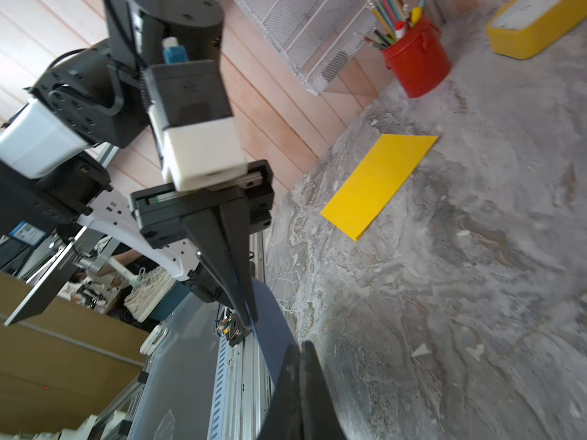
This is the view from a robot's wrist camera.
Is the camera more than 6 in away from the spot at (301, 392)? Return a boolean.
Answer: False
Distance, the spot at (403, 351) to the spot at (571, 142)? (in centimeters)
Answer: 26.9 cm.
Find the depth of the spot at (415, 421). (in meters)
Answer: 0.216 m.
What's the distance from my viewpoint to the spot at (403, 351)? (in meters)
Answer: 0.257 m.
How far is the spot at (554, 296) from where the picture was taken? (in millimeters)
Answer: 194 mm.
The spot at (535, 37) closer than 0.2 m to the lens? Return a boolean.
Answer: False
